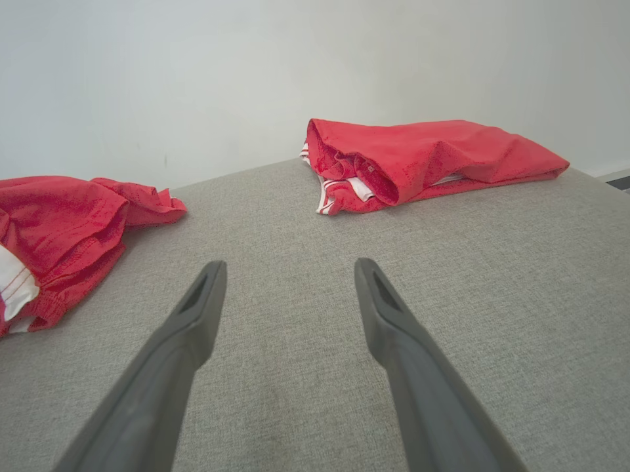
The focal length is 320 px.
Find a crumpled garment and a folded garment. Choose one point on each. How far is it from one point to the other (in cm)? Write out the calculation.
Crumpled garment: pixel (14, 223), depth ≈ 23.5 cm
Folded garment: pixel (426, 157), depth ≈ 24.7 cm
Difference in the image plane ≈ 32.1 cm
Depth difference = 24.7 − 23.5 = 1.2 cm
Total distance = √(difference in the image plane² + depth difference²) = √(32.1² + 1.2²) = 32.1 cm
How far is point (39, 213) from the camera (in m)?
0.24
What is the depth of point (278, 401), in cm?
16.3
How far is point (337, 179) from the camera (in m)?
0.30
